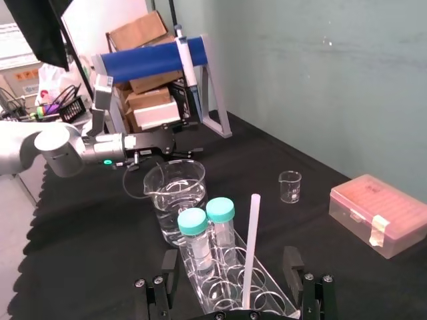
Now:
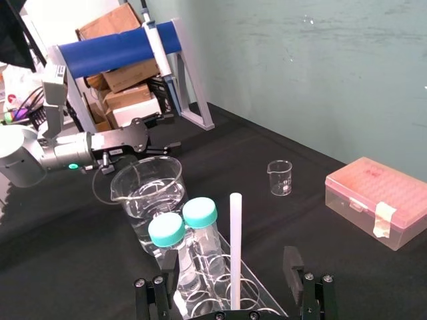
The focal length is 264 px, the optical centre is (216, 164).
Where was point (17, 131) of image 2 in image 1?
[64, 128]
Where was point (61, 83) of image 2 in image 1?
[110, 91]
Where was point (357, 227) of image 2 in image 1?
[355, 236]
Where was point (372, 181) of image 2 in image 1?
[372, 196]
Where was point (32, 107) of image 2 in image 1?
[62, 103]
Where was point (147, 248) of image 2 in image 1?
[168, 238]
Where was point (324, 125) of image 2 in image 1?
[336, 140]
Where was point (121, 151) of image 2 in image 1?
[150, 151]
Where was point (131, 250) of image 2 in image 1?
[153, 239]
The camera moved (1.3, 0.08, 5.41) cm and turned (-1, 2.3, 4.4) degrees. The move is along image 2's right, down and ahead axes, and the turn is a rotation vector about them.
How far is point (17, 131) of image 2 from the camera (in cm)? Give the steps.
Match in image 1: (64, 128)
Lens distortion: small
Corrected for the turn = (64, 128) rotated by (1, -2.3, -4.4) degrees = (47, 135)
Disparity in x = 47 - 17 = 30 px
Pixels from centre = 47 - 216 = -169 px
Depth = (focal length * move right - pixels from centre * move ahead) / disparity = (264 * 1.3 - (-169) * 5.41) / 30 = (343.2 - (-914.29)) / 30 = 1257.49 / 30 = 41.9 cm
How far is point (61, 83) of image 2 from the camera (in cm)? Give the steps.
Match in image 1: (110, 91)
Lens distortion: small
Corrected for the turn = (110, 91) rotated by (1, -2.3, -4.4) degrees = (91, 94)
Disparity in x = 91 - 61 = 30 px
Pixels from centre = 91 - 216 = -125 px
Depth = (focal length * move right - pixels from centre * move ahead) / disparity = (264 * 1.3 - (-125) * 5.41) / 30 = (343.2 - (-676.25)) / 30 = 1019.45 / 30 = 34.0 cm
